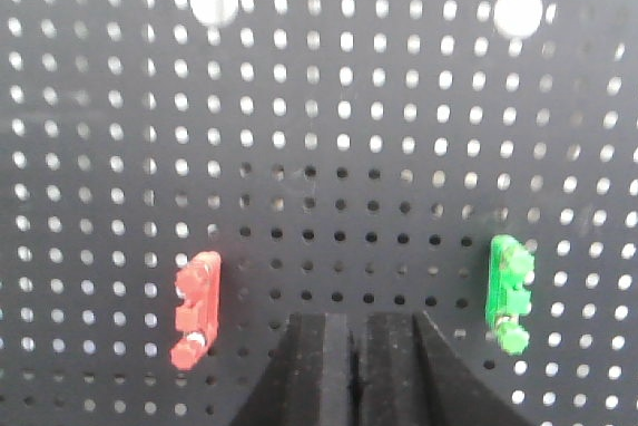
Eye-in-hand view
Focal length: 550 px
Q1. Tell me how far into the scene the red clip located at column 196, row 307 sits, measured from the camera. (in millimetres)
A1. 256 mm

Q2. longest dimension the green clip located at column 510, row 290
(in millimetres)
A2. 56 mm

